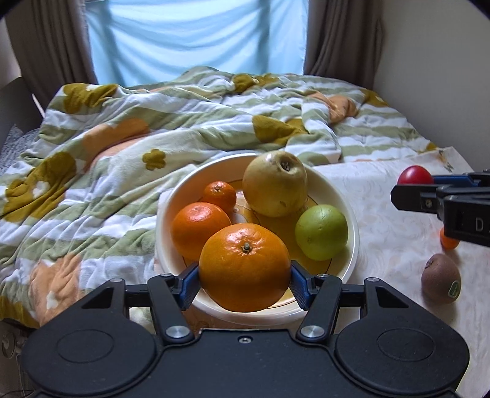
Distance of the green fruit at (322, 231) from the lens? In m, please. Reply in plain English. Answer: Relative to the camera, the green fruit at (322, 231) sits at a depth of 0.185 metres.
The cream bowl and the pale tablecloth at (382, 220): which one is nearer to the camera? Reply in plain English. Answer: Depth-wise, of the cream bowl and the pale tablecloth, the nearer is the cream bowl.
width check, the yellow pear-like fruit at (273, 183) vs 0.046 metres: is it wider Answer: yes
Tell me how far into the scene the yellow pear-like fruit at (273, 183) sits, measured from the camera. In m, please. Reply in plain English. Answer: In camera coordinates, the yellow pear-like fruit at (273, 183) has a depth of 0.211 metres.
